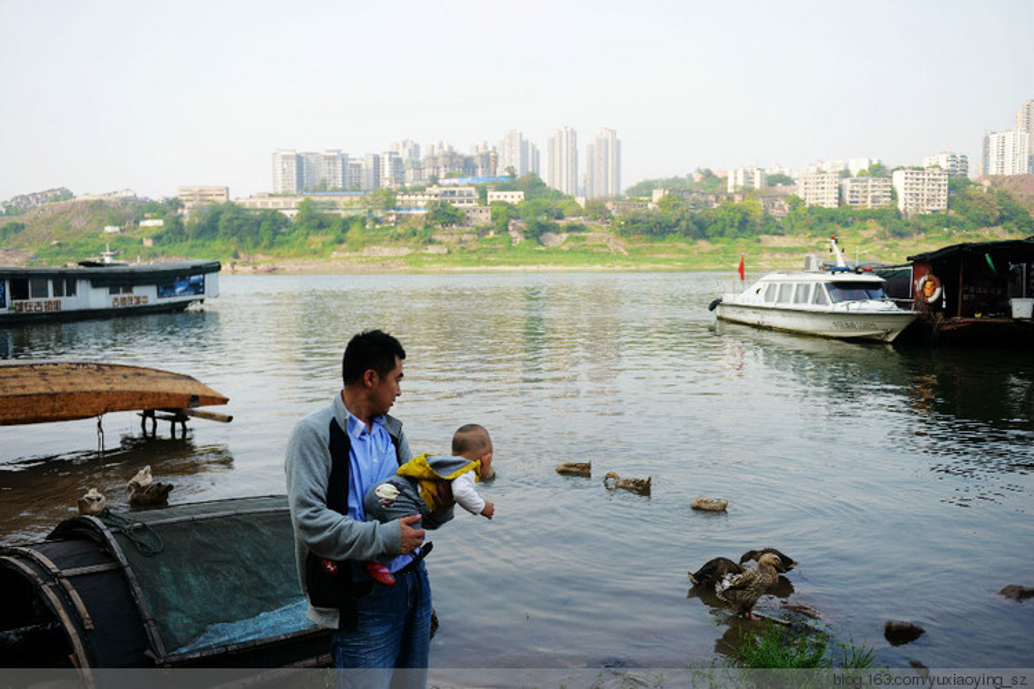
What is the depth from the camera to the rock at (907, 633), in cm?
691.4
